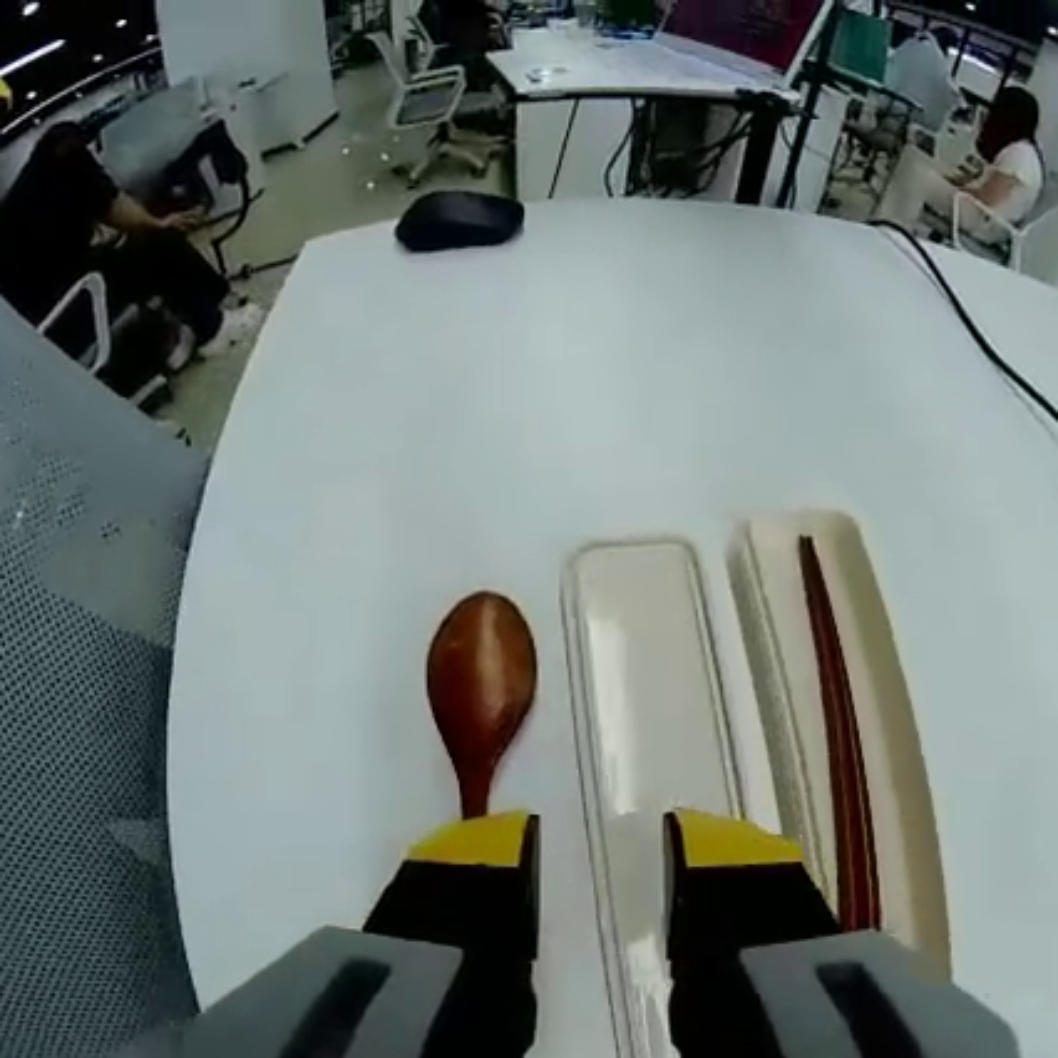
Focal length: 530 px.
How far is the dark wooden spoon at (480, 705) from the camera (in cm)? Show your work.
True size: about 3.5 cm
Opposite edges: (430, 705), (530, 705)
Apparent size = 530 - 430 = 100 px
Depth = focal length * true size / apparent size = 530 * 3.5 / 100 = 18.6 cm
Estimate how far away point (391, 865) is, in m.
0.156
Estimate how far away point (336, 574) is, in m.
0.205
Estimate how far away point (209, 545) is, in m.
0.209
